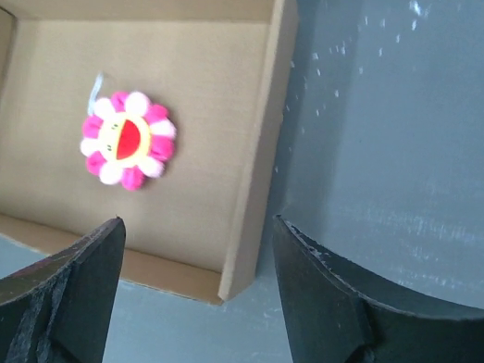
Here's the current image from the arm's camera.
**Could you tell me whether the pink flower plush located at [128, 143] would fit into a gap 3.2 cm wide?
(A) No
(B) Yes**
(A)

